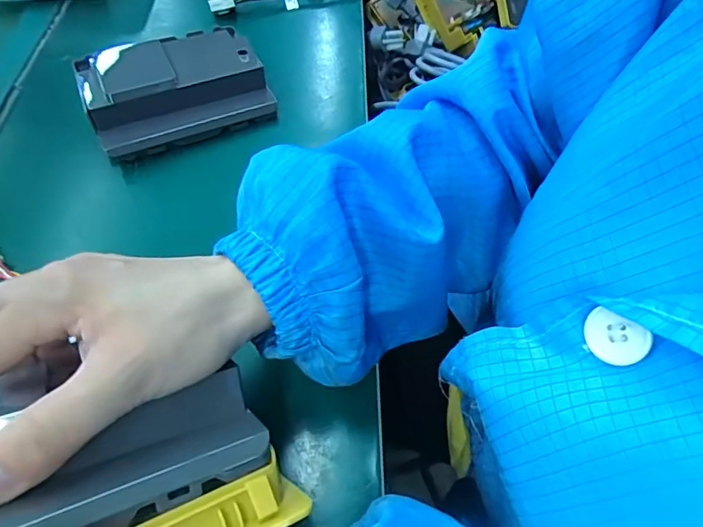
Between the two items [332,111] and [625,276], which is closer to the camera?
[625,276]

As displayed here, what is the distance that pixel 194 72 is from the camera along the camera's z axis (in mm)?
370

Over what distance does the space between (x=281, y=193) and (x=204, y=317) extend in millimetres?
57

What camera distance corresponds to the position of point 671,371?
14.2 cm

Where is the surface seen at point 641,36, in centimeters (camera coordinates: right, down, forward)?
(11.5, -9.0, 19.1)

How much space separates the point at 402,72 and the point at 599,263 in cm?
57.3

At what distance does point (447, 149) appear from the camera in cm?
22.7

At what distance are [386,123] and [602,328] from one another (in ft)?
0.410

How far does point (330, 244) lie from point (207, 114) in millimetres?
238

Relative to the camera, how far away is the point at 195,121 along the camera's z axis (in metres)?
0.369

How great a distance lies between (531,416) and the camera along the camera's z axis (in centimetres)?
16.1

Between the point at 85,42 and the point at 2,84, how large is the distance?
0.095 m

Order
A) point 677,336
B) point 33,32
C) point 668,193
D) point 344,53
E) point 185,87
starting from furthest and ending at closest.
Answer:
point 33,32
point 344,53
point 185,87
point 668,193
point 677,336

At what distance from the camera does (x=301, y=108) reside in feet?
1.293

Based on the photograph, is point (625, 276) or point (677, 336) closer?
point (677, 336)

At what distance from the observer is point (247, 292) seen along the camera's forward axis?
190 millimetres

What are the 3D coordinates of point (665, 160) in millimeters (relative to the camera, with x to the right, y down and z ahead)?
(96, -32, 149)

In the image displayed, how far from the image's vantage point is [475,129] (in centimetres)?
25.4

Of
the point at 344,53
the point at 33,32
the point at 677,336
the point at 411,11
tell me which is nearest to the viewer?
the point at 677,336

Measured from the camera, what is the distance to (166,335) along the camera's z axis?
16.7cm

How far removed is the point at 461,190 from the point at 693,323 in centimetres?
12.3

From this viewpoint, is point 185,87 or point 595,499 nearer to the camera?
point 595,499

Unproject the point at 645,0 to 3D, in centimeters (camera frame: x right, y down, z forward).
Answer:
(11.3, -10.2, 18.6)
